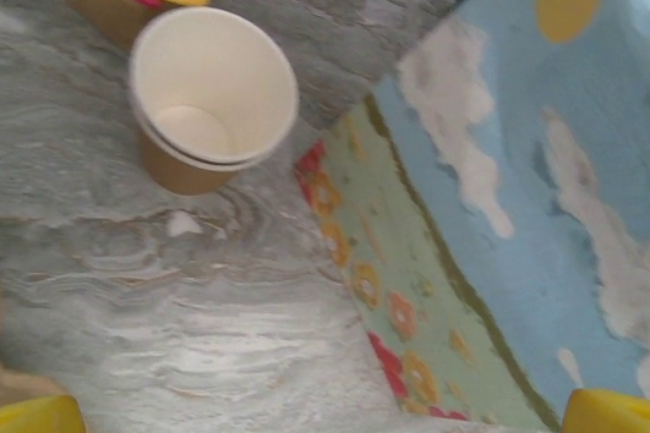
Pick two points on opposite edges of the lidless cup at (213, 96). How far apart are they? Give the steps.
True size ≈ 8.8 cm
Opposite edges: (134, 111), (295, 81)
Size in the image = sqrt((295 - 134)^2 + (111 - 81)^2) = 164 px
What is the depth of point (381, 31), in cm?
45.7
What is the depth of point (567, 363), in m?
0.215
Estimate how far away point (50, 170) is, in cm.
30.5
